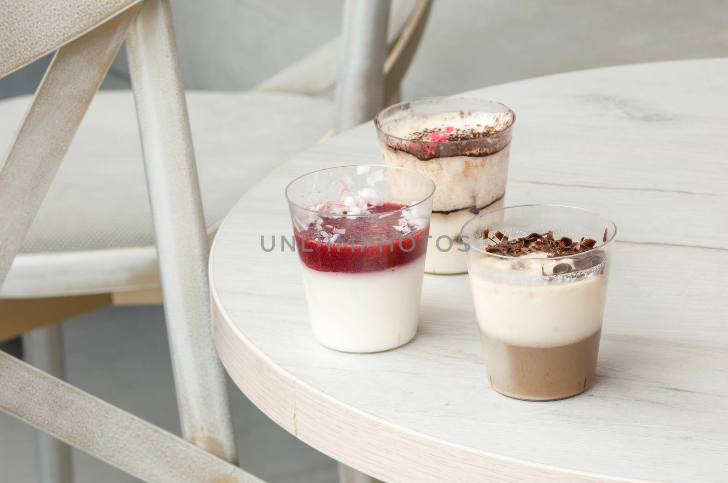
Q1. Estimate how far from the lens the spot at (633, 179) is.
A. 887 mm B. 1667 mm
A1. A.

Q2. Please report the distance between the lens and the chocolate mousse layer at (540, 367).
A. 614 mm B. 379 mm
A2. A.

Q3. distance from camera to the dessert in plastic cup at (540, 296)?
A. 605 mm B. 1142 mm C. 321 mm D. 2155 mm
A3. A.

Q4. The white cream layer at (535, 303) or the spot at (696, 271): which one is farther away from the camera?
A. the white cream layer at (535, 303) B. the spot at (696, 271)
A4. B.

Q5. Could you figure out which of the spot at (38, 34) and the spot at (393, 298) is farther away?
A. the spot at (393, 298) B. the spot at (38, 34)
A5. B.

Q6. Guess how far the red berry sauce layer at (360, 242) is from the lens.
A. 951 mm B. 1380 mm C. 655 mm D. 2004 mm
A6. C.

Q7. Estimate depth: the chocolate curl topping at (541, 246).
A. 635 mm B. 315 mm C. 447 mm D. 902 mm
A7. A.

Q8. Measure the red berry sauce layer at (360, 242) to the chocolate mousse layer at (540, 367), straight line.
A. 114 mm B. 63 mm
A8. A.

